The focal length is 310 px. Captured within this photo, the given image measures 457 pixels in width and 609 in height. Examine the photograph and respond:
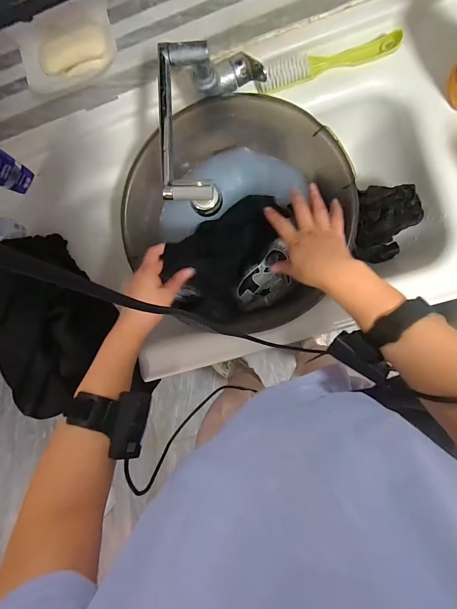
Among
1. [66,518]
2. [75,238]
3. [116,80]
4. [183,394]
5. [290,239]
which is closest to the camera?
[66,518]

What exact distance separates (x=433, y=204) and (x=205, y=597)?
0.61m

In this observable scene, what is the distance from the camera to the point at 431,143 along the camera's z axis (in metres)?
0.52

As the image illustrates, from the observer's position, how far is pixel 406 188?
53.9 centimetres

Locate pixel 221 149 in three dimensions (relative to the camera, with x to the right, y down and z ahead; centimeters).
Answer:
(-1.4, -29.3, 59.0)

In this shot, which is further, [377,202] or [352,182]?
[377,202]

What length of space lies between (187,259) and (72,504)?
366 mm

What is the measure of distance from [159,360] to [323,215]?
1.214 feet

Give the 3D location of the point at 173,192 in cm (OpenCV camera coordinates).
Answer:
(-7.4, -15.1, 42.1)

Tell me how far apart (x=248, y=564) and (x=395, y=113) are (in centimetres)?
66.7

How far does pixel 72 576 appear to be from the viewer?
0.789 feet

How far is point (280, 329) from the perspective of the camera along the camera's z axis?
0.60 metres

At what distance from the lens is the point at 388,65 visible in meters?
0.51

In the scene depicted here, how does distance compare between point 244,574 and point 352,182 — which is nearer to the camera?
point 244,574

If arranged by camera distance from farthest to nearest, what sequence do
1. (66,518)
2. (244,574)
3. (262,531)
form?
(66,518)
(262,531)
(244,574)

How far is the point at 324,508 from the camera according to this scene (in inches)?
8.47

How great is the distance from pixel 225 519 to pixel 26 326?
0.48m

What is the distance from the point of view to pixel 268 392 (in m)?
0.45

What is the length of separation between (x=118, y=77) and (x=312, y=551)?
67.4 centimetres

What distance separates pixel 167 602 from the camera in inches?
7.27

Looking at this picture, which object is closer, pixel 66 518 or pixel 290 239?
pixel 66 518

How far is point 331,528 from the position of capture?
0.658ft

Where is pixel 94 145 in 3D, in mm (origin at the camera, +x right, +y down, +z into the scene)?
(-255, -303, 594)
